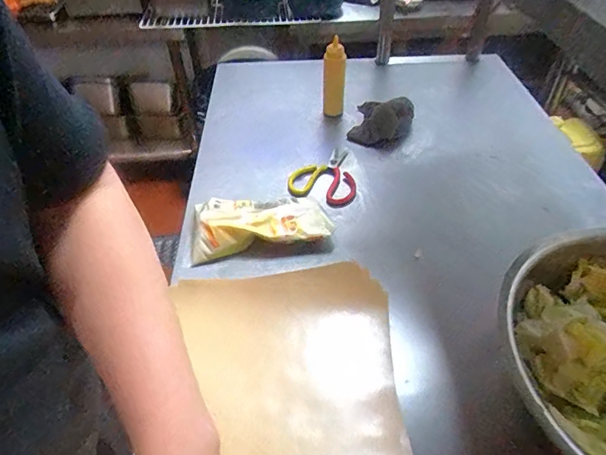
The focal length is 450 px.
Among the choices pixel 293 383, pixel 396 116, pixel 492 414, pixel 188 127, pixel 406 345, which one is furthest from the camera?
pixel 188 127

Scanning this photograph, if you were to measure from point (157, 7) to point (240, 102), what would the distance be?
775 millimetres

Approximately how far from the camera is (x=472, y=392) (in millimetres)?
519

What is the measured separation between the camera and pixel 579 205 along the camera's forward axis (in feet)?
2.566

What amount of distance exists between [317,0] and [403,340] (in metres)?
1.400

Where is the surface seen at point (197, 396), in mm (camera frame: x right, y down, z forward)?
(-82, 131, 347)

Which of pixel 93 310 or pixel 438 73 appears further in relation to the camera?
pixel 438 73

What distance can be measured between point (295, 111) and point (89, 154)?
77.4 centimetres

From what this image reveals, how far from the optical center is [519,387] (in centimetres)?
46.1

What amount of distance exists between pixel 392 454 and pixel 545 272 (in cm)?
32.5

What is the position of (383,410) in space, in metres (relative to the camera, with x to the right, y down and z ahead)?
(0.101, 0.231, 0.564)

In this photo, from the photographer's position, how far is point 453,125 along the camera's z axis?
38.74 inches

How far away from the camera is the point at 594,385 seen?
0.525 metres

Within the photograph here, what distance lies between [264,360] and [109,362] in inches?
11.27

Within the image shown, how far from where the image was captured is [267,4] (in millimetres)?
1740

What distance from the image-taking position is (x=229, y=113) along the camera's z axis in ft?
3.548

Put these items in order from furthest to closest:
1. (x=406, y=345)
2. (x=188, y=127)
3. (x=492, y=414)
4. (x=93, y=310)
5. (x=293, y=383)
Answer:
(x=188, y=127)
(x=406, y=345)
(x=293, y=383)
(x=492, y=414)
(x=93, y=310)

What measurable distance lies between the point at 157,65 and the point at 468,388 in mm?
1695

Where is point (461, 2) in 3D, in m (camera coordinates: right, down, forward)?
(0.445, -0.632, 1.253)

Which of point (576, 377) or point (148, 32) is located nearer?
point (576, 377)

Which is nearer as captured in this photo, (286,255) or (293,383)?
(293,383)

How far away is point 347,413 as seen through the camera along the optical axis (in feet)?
1.836

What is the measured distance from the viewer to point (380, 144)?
3.185 ft
